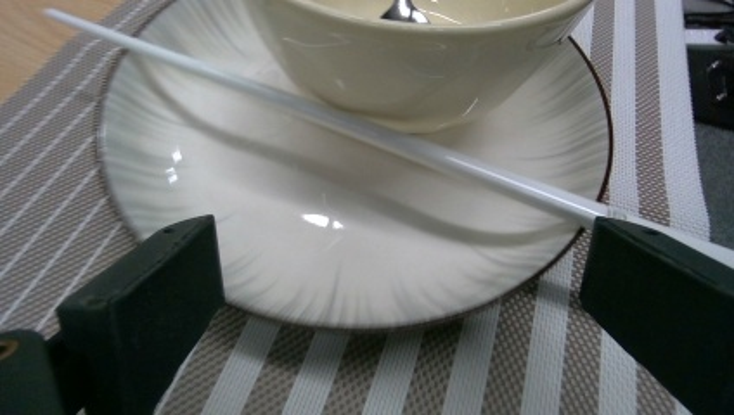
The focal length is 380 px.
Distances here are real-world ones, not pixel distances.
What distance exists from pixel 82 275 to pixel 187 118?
0.070 metres

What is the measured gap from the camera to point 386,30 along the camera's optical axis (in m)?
0.085

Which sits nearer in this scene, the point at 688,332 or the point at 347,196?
the point at 688,332

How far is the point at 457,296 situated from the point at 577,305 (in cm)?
5.4

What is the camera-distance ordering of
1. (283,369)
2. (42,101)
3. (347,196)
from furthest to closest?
(42,101) > (347,196) > (283,369)

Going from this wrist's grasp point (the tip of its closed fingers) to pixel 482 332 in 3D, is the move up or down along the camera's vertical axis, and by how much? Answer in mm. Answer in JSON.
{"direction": "down", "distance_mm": 36}

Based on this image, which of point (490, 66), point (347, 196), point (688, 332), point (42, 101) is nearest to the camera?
point (688, 332)

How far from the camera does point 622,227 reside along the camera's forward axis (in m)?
0.079

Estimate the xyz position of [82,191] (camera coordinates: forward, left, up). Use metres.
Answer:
(0.148, 0.113, 0.006)

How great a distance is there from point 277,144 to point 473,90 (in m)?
0.081

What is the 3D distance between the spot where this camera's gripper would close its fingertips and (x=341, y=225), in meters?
0.029

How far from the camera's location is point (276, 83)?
16.8cm

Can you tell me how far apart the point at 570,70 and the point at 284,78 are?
0.396ft

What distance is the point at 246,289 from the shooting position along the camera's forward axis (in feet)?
0.351

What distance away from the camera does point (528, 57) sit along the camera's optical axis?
103 millimetres

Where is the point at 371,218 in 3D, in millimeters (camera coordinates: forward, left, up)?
(138, -2, -4)

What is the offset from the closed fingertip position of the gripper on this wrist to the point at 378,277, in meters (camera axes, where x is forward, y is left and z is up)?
(0.010, 0.005, -0.016)

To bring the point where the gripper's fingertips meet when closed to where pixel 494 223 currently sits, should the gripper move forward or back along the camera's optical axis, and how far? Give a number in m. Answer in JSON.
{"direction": "forward", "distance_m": 0.021}

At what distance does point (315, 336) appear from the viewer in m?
0.123

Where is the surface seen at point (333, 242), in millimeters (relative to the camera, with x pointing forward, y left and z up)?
(132, 11, -13)

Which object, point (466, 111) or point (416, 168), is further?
point (416, 168)

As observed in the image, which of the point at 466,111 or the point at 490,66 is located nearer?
the point at 490,66

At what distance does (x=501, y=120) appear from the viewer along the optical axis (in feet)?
0.524

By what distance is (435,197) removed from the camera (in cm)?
14.2

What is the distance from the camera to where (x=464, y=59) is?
93mm

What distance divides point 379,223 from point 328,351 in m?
0.047

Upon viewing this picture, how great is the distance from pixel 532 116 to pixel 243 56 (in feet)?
0.431
